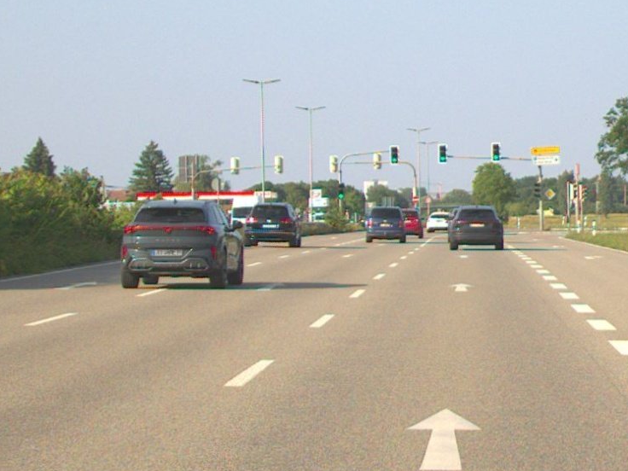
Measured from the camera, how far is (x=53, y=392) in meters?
23.4

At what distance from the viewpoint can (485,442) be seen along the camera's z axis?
18.6 meters

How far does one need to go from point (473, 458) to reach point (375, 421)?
2808mm

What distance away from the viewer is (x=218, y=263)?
166 feet

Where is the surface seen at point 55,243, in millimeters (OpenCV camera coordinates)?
(-5477, 175, 62643)

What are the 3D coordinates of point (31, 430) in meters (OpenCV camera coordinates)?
(-1.86, 1.28, 19.44)

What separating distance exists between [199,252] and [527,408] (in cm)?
2891

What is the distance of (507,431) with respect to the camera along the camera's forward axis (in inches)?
766

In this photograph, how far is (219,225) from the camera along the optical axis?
5051 centimetres

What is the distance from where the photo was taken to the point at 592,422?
20225mm

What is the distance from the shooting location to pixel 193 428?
19.7 meters

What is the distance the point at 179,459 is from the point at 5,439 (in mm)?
1847

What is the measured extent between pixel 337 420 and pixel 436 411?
101 centimetres

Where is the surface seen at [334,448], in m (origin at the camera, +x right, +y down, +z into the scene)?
(0.13, 1.32, 18.25)

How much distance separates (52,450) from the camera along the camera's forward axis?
58.8ft

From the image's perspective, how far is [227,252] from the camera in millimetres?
50237
